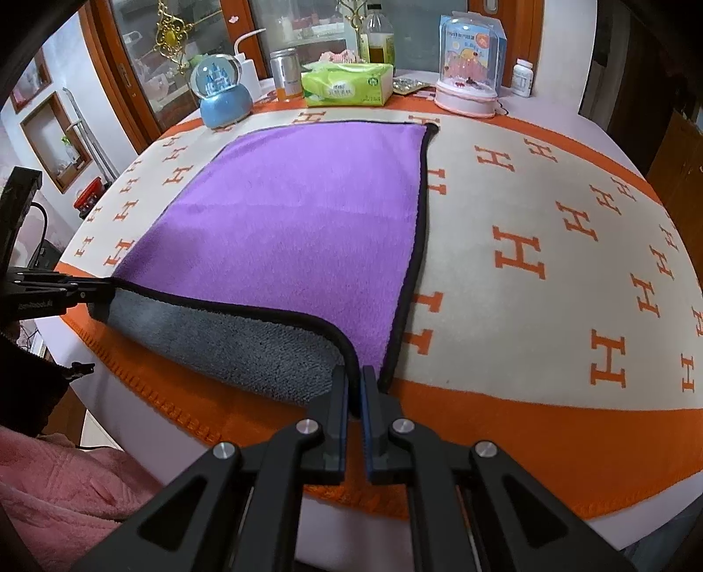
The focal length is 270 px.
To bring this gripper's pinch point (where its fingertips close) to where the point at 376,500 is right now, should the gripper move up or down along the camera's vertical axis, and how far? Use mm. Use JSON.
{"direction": "down", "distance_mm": 71}

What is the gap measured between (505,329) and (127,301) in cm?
30.3

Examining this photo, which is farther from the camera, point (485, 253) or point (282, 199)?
point (282, 199)

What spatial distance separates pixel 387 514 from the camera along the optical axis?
11.2cm

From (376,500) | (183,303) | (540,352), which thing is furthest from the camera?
(183,303)

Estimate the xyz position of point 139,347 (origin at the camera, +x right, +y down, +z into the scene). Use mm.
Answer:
(-185, 39, 177)

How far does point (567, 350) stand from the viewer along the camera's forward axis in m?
0.144

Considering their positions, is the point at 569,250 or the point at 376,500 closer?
the point at 376,500

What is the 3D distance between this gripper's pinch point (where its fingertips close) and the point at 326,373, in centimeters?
1.4

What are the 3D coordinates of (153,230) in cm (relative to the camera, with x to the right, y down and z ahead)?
(-23.1, -8.3, 24.0)

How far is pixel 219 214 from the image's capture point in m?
0.236

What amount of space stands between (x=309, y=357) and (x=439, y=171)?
8.85 inches

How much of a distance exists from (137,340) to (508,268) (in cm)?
30.2

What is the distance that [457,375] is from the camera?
0.148 m

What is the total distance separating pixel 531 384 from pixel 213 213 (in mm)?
310

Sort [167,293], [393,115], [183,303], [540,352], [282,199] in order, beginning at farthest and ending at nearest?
[393,115] → [282,199] → [167,293] → [183,303] → [540,352]

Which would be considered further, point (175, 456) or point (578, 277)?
point (578, 277)

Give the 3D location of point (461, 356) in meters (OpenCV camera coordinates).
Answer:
(0.067, 0.033, 0.154)

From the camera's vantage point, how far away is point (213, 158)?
0.307 meters

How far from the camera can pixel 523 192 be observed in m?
0.224

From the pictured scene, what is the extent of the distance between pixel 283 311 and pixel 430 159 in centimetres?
22.9

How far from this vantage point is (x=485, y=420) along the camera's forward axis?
0.434 feet

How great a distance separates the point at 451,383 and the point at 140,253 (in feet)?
1.032

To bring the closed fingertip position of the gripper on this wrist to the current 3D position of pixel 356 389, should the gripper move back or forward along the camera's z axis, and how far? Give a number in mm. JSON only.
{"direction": "back", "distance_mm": 19}

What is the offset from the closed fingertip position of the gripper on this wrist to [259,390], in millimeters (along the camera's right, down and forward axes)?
(-52, 12, 7)

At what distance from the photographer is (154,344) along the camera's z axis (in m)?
0.159

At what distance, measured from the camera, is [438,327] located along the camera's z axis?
0.165 meters
